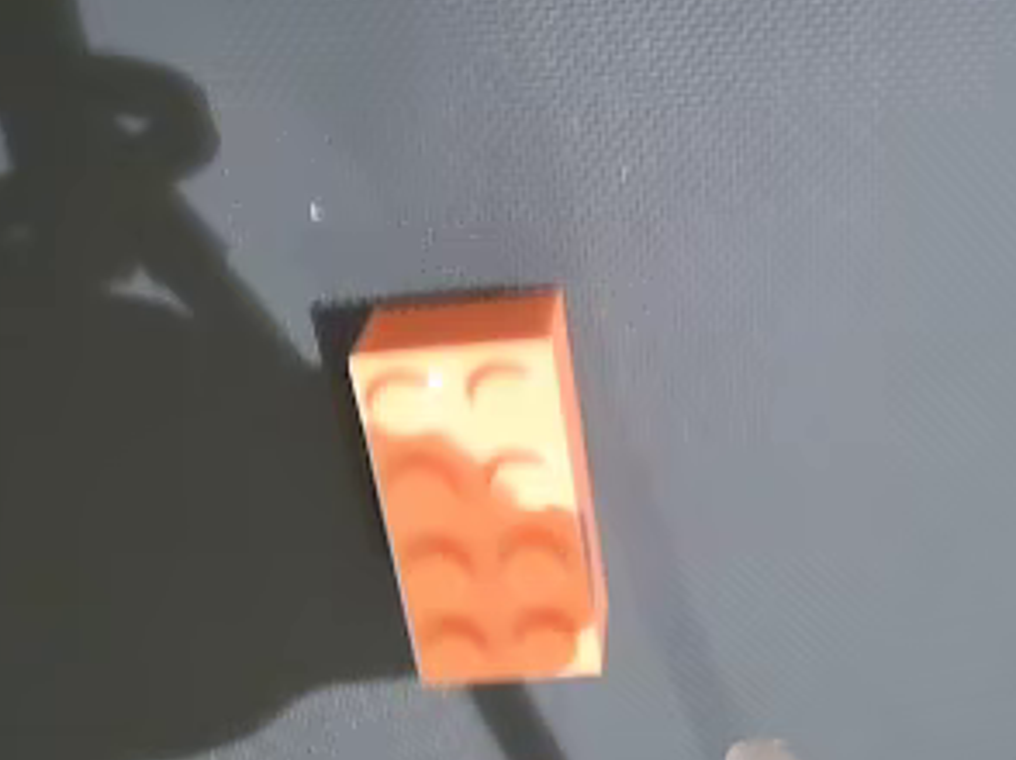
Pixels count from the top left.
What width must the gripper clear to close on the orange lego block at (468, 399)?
1.8 centimetres.
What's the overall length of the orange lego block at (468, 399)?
3.4 centimetres.
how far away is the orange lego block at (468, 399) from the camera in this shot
9.8 centimetres.
